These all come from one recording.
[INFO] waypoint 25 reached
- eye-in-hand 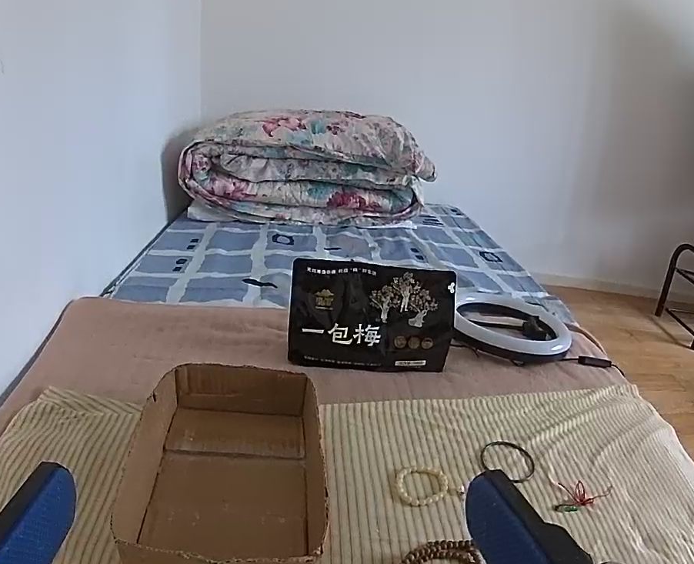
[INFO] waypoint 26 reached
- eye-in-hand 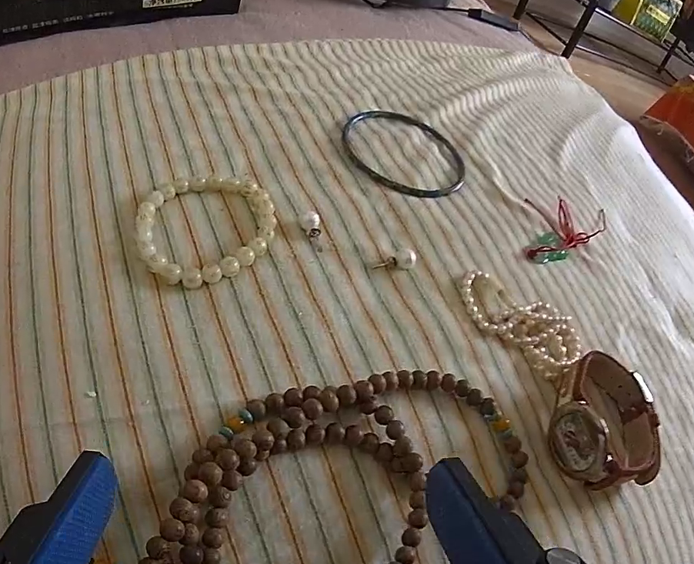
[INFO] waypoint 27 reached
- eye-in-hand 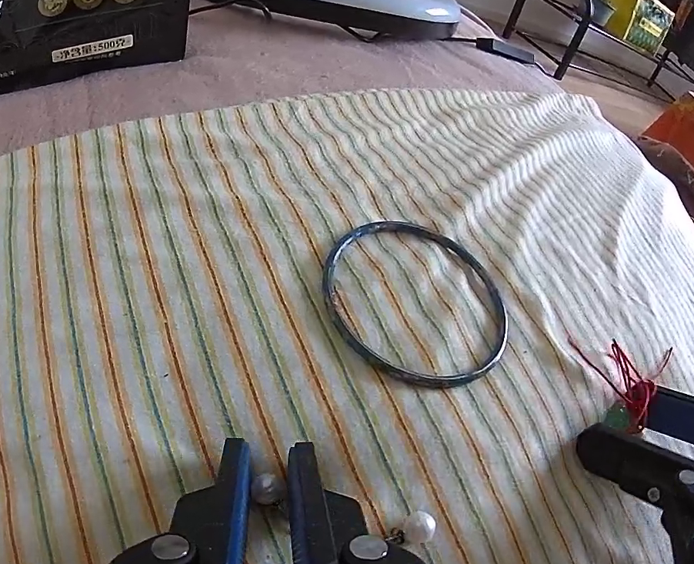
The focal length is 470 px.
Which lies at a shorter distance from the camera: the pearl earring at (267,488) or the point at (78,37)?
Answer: the pearl earring at (267,488)
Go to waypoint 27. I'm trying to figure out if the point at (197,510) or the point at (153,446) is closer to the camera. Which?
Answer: the point at (197,510)
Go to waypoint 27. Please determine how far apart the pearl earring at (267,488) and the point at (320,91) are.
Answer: 216mm
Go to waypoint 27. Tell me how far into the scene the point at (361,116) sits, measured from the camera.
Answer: 238mm
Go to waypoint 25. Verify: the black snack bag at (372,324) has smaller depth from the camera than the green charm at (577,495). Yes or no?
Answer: no
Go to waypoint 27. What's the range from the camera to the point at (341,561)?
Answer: 70mm
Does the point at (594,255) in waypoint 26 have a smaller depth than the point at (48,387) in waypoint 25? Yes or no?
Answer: yes
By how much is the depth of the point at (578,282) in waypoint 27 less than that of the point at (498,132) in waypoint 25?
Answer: 1613mm
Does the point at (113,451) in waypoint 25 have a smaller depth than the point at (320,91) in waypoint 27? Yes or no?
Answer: no
